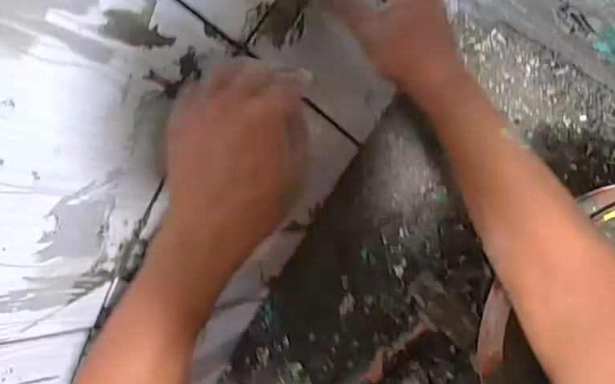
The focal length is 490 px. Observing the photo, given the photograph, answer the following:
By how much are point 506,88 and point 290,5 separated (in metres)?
0.39

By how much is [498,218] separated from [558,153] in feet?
1.25

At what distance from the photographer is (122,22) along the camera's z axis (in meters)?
0.25

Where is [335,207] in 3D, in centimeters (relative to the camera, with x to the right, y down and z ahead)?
(4.0, 2.2, 69.4)

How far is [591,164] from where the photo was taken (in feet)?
1.90

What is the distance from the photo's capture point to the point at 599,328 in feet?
0.77

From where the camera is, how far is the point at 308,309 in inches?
26.94

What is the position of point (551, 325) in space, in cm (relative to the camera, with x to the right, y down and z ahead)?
(14.5, 7.9, 26.0)

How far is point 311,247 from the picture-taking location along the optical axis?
2.288ft

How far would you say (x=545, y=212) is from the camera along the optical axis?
26.9 centimetres

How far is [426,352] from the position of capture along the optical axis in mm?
608

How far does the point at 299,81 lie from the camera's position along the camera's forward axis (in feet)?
0.97

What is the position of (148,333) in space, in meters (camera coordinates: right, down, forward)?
(-0.091, 0.076, 0.259)

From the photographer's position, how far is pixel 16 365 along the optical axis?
1.001 ft
